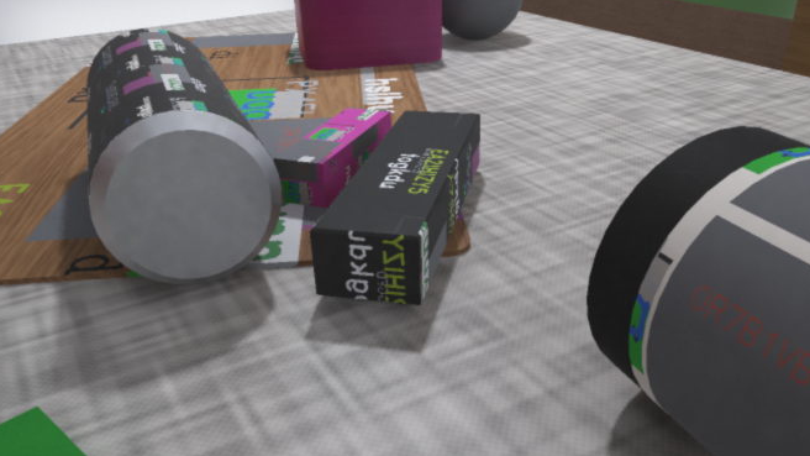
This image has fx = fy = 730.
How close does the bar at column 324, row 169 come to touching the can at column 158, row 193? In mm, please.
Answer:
9 millimeters
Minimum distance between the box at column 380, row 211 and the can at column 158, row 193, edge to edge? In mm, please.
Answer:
15 millimeters
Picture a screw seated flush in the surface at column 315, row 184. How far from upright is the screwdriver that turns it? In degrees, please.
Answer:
90°
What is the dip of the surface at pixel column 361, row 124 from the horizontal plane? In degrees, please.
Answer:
1°
